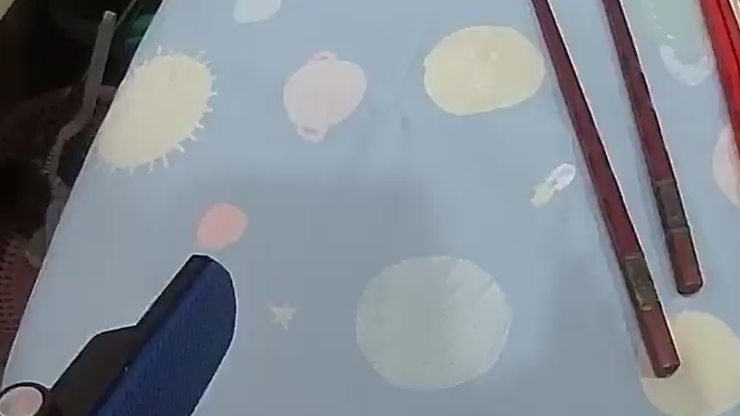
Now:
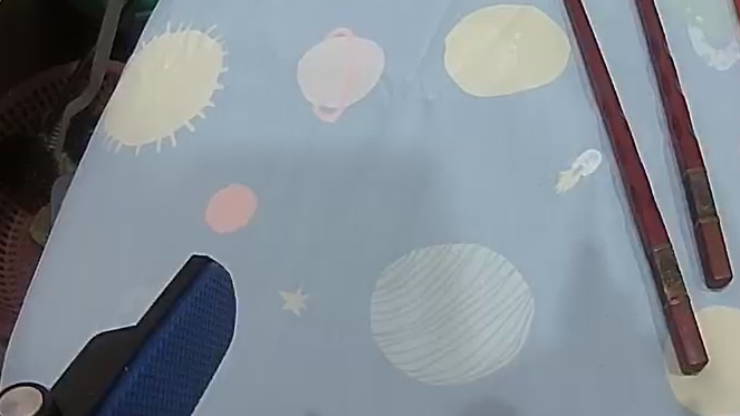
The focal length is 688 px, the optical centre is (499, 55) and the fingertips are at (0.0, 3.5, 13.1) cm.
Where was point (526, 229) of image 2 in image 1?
[504, 241]
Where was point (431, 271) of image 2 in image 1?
[413, 283]
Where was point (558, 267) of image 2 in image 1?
[535, 276]
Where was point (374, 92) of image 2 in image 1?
[356, 112]
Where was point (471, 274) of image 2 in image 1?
[451, 285]
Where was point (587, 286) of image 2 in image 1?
[563, 294]
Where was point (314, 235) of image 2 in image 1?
[301, 251]
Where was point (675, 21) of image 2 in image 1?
[647, 39]
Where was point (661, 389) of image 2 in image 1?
[636, 392]
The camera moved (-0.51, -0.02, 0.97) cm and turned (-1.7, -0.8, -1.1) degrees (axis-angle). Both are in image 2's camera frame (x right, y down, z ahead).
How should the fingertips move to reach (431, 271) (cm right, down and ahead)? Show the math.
In image 1: (413, 283)
Lens distortion: too large to triangulate
Estimated depth ~ 20.4 cm
Right of the camera ~ -2.1 cm
Down from the camera ~ 6.7 cm
Offset = (right, down, depth) - fingertips = (-2.1, 6.7, 20.4) - (0.0, 3.5, 13.1) = (-2.1, 3.2, 7.3) cm
Would closing now pinch that exact spot? no
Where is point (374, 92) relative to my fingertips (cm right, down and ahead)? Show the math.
In image 1: (356, 112)
Lens distortion: small
Without the rotation = (356, 112) rotated by (1.7, 0.8, 1.1) degrees = (365, 89)
Shift in x = 365 - 374 = -9 px, too small to triangulate
Estimated depth ~ 25.3 cm
Right of the camera = (x - centre x) * depth / focal length = (374 - 499) * 25.3 / 688 = -4.6 cm
Down from the camera = (y - centre y) * depth / focal length = (92 - 55) * 25.3 / 688 = 1.4 cm
Offset = (right, down, depth) - fingertips = (-4.6, 1.4, 25.3) - (0.0, 3.5, 13.1) = (-4.6, -2.1, 12.2) cm
Would closing now pinch that exact spot? no
